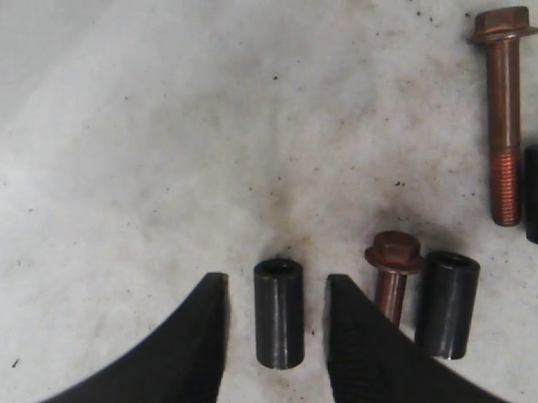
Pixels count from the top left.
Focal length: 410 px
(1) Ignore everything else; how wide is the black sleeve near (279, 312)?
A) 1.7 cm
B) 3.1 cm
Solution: A)
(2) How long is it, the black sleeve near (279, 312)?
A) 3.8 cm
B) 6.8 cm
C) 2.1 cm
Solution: A)
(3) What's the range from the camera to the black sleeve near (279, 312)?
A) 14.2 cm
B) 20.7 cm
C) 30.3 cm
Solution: A)
